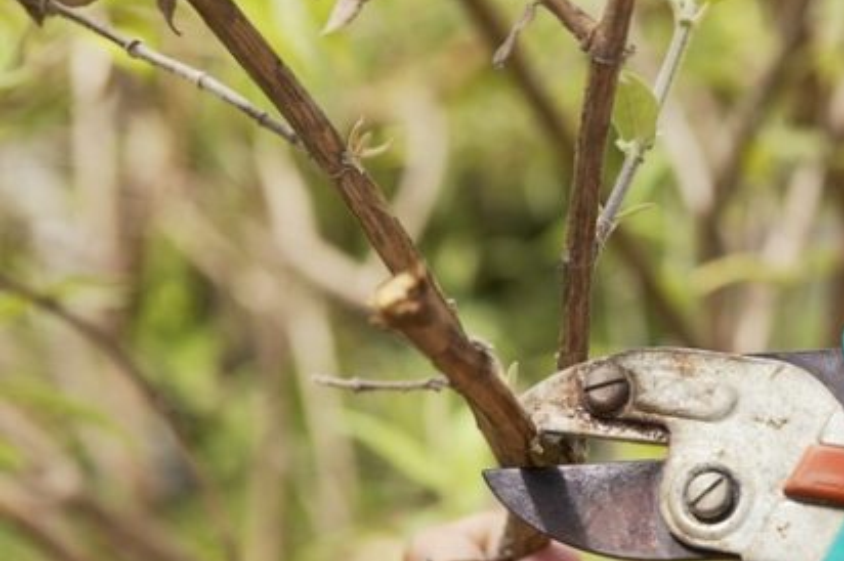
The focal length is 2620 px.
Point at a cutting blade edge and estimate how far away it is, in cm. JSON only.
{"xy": [597, 508], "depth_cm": 54.4}
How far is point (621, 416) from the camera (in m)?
0.540
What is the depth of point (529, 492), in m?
0.540
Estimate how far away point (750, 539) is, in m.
0.535
